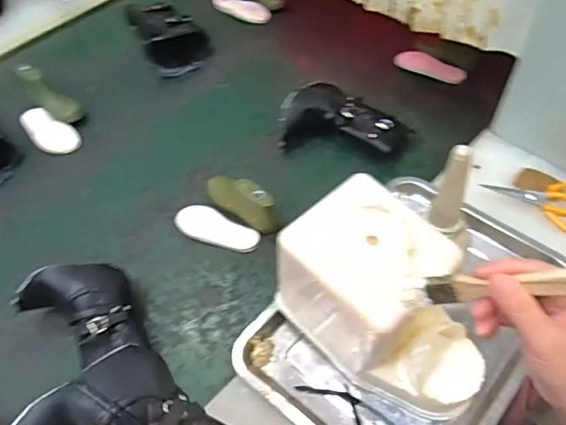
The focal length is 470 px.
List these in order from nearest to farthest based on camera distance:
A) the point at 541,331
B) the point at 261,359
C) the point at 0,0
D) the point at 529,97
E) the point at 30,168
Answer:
the point at 541,331 < the point at 261,359 < the point at 529,97 < the point at 30,168 < the point at 0,0

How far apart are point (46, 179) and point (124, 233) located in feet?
0.654

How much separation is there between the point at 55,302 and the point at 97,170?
11.28 inches

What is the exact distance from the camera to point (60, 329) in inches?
25.80

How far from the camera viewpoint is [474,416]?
1.662 feet

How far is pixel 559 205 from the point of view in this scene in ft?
2.250

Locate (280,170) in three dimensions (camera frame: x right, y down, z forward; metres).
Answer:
(-0.002, -0.066, 0.824)

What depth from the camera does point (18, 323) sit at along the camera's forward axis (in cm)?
67.8

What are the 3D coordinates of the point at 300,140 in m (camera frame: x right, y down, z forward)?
(0.032, -0.119, 0.845)

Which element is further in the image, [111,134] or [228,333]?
[111,134]

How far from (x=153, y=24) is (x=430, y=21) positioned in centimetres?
56.6

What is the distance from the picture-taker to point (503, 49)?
28.28 inches

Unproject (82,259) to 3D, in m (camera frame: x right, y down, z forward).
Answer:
(-0.300, 0.075, 0.731)

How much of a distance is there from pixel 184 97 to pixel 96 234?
0.328 meters

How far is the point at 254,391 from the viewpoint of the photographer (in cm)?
53.7

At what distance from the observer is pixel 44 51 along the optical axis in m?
1.062

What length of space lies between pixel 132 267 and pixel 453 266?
0.474m

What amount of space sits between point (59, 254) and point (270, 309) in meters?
0.365

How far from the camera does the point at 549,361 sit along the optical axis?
0.922ft

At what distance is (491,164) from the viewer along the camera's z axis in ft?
2.462

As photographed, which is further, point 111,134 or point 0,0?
point 0,0

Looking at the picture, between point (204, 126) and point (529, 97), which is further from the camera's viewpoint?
point (204, 126)

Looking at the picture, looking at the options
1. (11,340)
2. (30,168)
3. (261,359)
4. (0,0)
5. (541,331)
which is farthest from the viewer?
(0,0)
